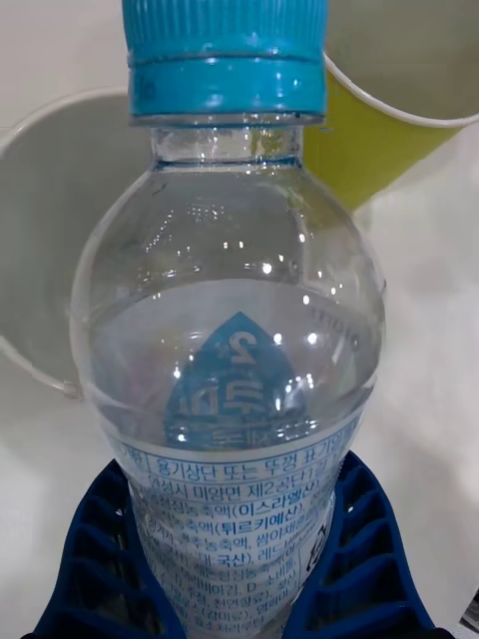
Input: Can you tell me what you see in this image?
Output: A clear plastic bottle with a blue cap and a Korean label sits between your blue gripper fingers, with a yellow-green container and a whitish one behind it on a pale surface.
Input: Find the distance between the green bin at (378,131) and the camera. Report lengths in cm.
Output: 30.7
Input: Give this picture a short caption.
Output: Gripper holding a blue-capped plastic bottle
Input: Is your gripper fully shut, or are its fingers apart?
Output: Fingers apart, around a bottle
